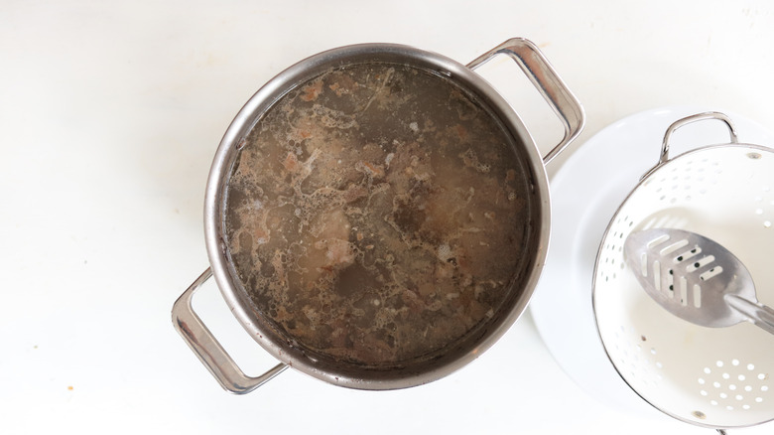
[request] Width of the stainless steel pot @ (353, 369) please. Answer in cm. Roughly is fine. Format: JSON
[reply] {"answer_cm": 25}
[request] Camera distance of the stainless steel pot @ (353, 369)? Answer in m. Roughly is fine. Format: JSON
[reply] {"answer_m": 0.48}
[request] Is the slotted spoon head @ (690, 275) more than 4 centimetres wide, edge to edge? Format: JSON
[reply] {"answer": true}
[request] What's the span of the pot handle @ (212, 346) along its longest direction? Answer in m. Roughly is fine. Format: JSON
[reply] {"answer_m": 0.09}
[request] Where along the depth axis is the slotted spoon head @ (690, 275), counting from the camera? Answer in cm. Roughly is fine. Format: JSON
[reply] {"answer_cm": 50}
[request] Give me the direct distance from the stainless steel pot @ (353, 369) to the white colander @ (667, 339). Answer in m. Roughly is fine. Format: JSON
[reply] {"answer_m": 0.25}
